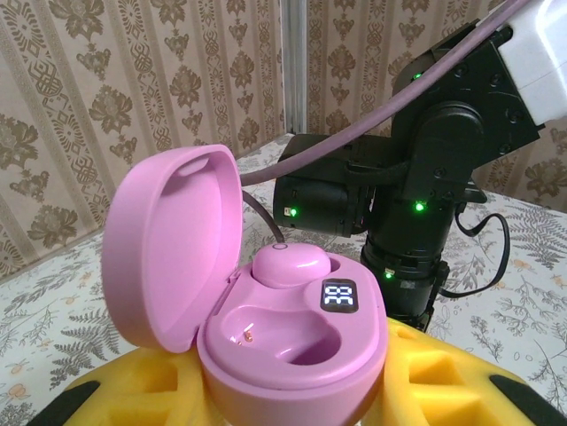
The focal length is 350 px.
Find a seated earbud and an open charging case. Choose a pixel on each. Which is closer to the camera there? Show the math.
Seated earbud: at (288, 264), depth ≈ 9.2 cm
Open charging case: at (354, 350), depth ≈ 6.6 cm
Compare the depths: 6.6 < 9.2
Answer: open charging case
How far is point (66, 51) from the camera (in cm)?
45.6
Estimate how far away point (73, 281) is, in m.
0.451
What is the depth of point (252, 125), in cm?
78.1
